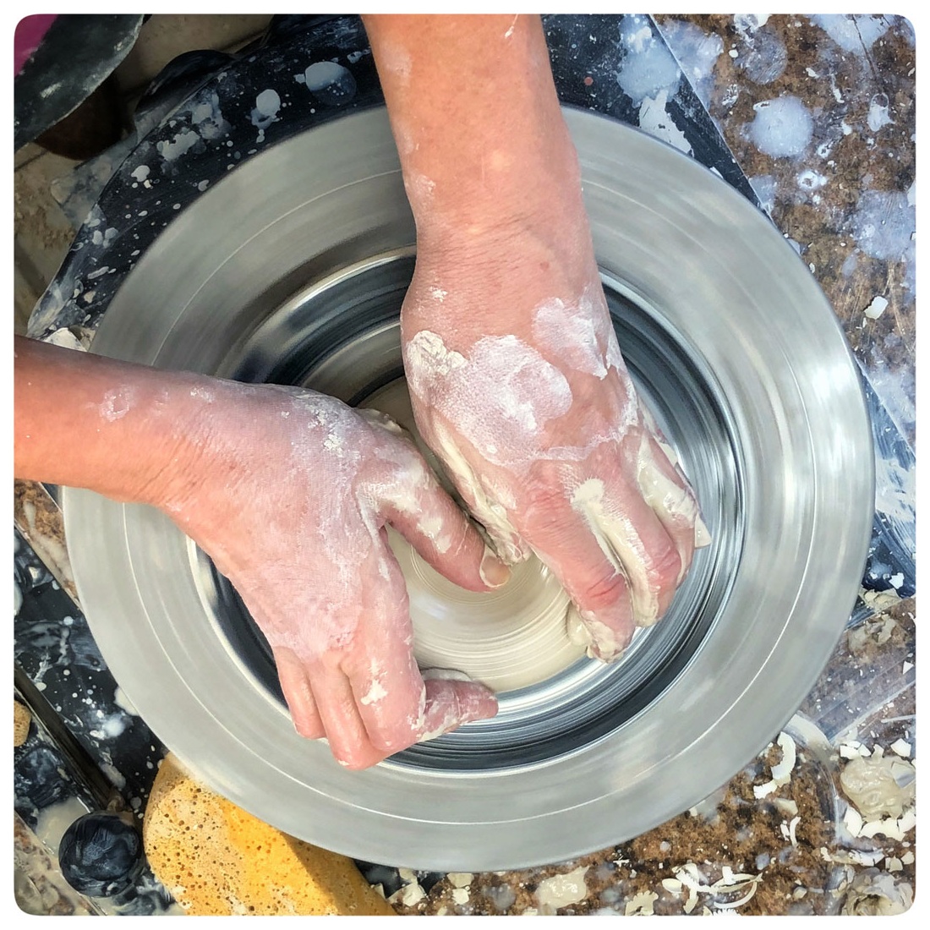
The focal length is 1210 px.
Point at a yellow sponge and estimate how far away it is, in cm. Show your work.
Position in the image: (243, 857)
Opposite edges: (146, 818), (393, 913)
Apparent size = sqrt((393 - 146)^2 + (913 - 818)^2) = 265 px
True size: about 11.5 cm
Depth = focal length * true size / apparent size = 1210 * 11.5 / 265 = 52.5 cm
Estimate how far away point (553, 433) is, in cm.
42.0
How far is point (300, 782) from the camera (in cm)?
48.0
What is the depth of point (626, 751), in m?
0.474
